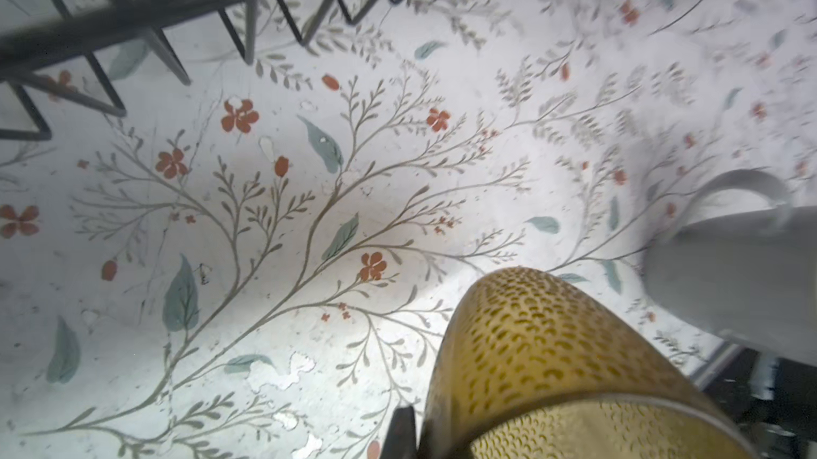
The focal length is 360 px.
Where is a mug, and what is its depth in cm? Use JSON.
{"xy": [792, 280], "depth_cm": 17.6}
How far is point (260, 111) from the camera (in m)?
0.18
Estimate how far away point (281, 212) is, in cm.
18.0
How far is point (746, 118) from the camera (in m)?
0.31
